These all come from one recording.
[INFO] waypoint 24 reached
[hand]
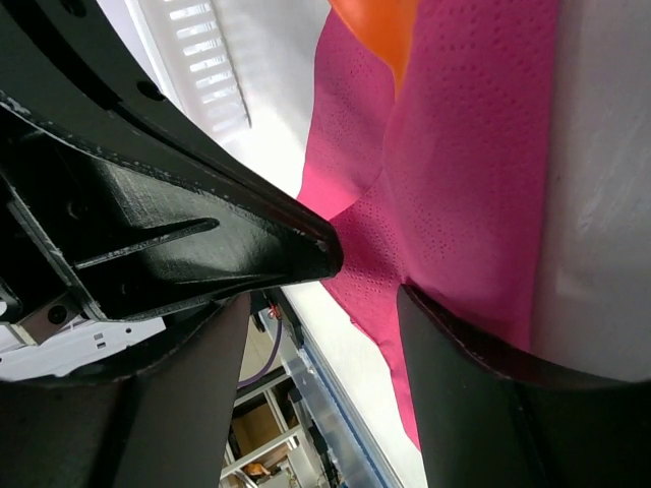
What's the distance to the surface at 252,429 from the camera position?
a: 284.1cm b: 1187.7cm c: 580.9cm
a: 284.1cm
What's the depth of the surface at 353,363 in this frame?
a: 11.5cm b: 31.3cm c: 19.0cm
b: 31.3cm
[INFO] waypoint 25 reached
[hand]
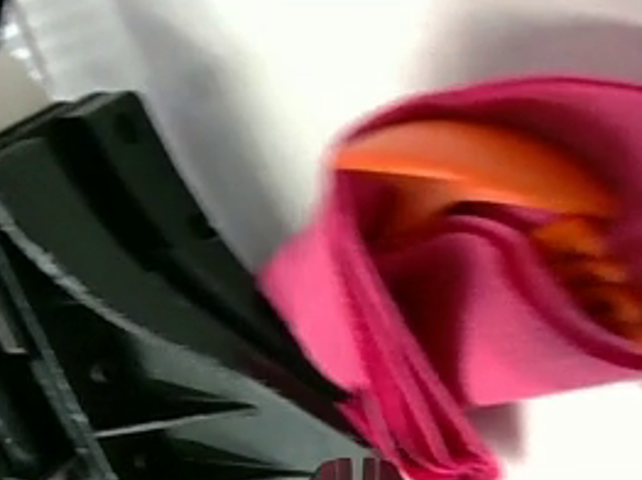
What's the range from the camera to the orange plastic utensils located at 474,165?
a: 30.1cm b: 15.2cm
b: 15.2cm
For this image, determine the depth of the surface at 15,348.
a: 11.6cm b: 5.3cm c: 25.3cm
c: 25.3cm
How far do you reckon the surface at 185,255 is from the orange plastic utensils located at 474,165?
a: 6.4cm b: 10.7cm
b: 10.7cm
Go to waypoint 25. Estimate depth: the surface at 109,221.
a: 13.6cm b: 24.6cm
b: 24.6cm
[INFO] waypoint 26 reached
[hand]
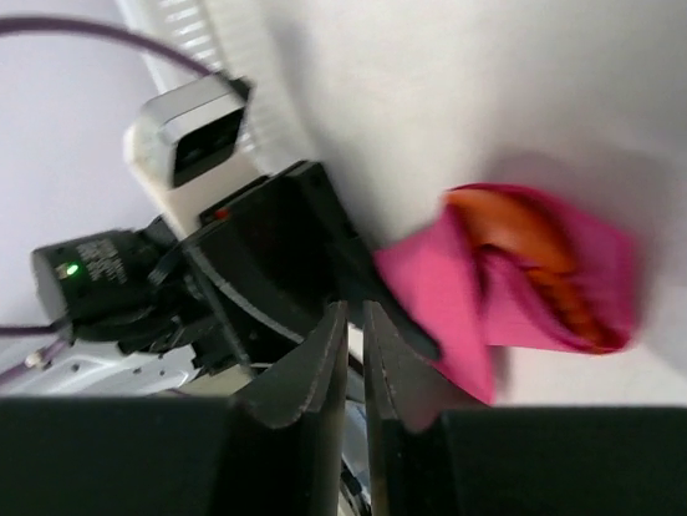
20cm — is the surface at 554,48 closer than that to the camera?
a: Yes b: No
a: Yes
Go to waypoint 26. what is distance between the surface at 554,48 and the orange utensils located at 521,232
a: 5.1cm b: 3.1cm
a: 5.1cm
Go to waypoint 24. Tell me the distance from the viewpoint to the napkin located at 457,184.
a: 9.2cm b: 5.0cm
a: 9.2cm
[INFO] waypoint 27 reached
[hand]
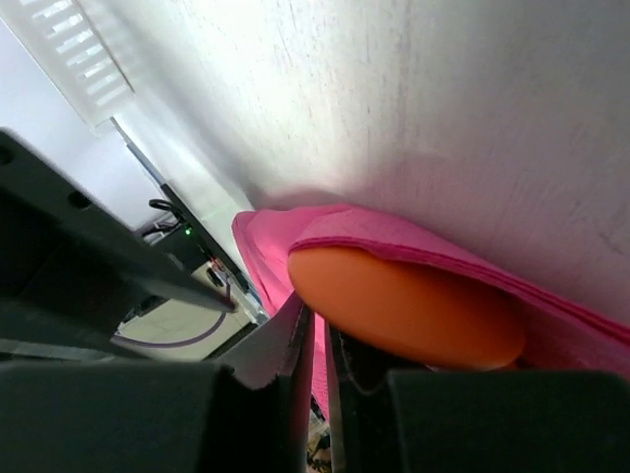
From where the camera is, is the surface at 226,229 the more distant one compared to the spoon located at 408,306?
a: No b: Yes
b: Yes
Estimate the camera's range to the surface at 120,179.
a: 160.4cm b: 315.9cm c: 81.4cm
c: 81.4cm
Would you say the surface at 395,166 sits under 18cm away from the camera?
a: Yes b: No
a: Yes
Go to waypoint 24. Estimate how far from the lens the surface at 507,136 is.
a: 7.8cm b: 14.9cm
a: 7.8cm
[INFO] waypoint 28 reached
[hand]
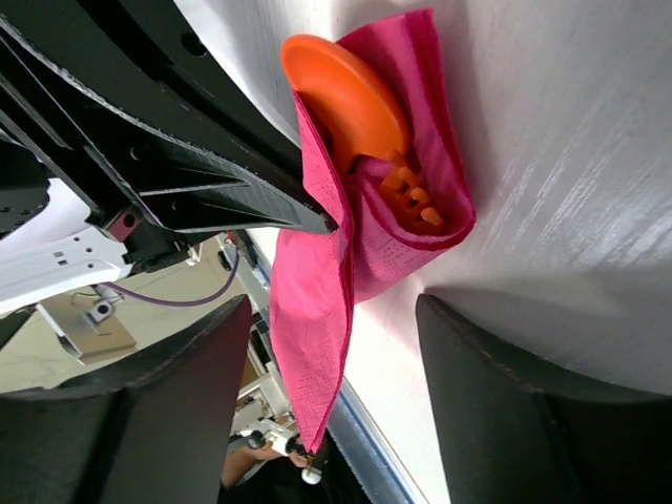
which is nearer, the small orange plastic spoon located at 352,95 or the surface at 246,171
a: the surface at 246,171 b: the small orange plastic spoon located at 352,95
b: the small orange plastic spoon located at 352,95
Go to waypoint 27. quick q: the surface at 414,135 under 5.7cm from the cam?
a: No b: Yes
a: No
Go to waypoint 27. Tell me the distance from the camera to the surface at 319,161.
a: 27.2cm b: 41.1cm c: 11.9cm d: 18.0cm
c: 11.9cm
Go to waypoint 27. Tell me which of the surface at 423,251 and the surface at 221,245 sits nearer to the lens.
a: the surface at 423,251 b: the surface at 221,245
a: the surface at 423,251
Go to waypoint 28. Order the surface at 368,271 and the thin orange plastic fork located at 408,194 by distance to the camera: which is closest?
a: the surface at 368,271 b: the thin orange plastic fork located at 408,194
b: the thin orange plastic fork located at 408,194
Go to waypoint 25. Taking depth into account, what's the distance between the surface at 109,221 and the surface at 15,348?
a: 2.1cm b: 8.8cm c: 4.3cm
c: 4.3cm
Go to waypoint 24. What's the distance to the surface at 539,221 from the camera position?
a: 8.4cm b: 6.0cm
a: 8.4cm
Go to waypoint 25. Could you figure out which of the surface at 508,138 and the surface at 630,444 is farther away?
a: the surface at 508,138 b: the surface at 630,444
b: the surface at 630,444
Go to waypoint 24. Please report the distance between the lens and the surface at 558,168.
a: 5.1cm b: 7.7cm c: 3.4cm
b: 7.7cm
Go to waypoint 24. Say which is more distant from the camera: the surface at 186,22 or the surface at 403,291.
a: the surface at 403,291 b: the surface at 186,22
b: the surface at 186,22
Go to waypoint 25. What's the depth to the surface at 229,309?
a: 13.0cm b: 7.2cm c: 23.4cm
c: 23.4cm
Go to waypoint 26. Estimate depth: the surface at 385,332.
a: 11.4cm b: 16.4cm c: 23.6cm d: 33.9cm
a: 11.4cm
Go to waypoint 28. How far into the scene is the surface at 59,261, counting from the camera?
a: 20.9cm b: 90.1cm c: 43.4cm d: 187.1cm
c: 43.4cm
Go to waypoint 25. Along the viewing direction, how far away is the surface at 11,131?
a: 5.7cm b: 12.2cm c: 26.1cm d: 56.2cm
c: 26.1cm
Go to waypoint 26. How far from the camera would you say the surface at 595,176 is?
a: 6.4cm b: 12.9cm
b: 12.9cm
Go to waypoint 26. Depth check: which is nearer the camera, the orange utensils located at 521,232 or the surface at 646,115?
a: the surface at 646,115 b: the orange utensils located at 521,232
a: the surface at 646,115
